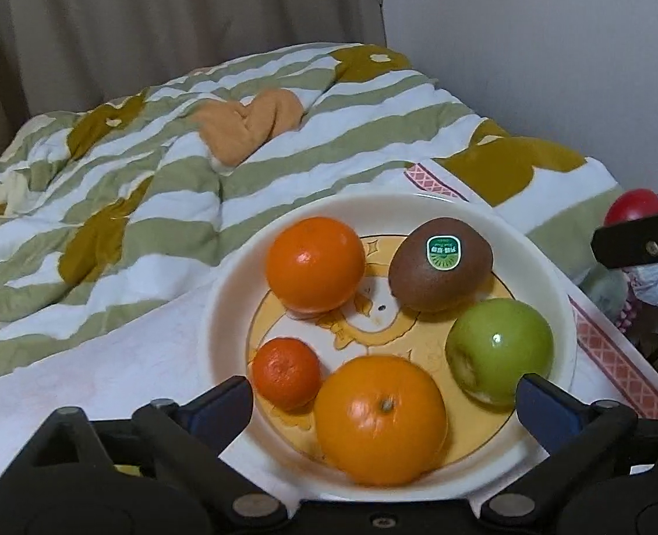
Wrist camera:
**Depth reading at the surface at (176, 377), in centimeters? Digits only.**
24.8

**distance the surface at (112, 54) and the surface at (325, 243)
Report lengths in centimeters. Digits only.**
120.0

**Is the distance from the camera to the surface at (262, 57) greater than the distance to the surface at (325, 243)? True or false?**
true

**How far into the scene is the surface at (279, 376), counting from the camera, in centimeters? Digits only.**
20.4

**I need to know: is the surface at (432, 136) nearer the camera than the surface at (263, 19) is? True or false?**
true

